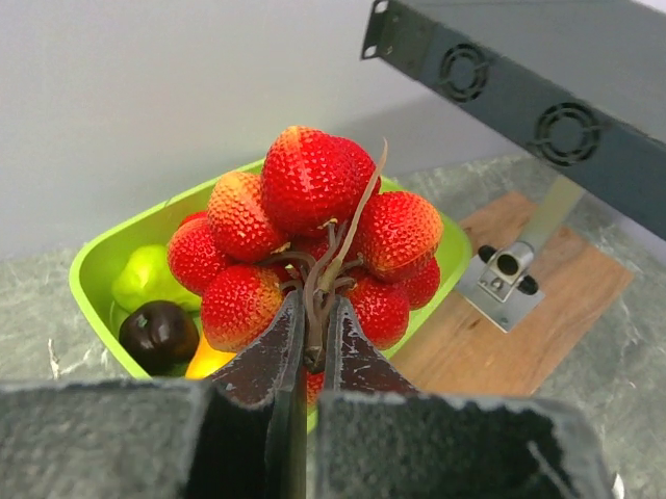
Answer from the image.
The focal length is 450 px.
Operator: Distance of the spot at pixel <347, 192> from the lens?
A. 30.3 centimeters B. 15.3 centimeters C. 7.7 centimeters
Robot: B
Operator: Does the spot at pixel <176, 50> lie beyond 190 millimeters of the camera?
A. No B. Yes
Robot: B
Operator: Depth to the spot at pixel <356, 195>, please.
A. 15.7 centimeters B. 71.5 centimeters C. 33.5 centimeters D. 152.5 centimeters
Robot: A
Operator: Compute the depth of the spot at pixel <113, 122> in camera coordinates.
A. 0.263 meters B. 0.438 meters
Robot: B
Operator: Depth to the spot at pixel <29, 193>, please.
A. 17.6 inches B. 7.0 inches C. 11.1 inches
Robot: A
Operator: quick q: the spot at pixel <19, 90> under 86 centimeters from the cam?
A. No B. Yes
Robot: B
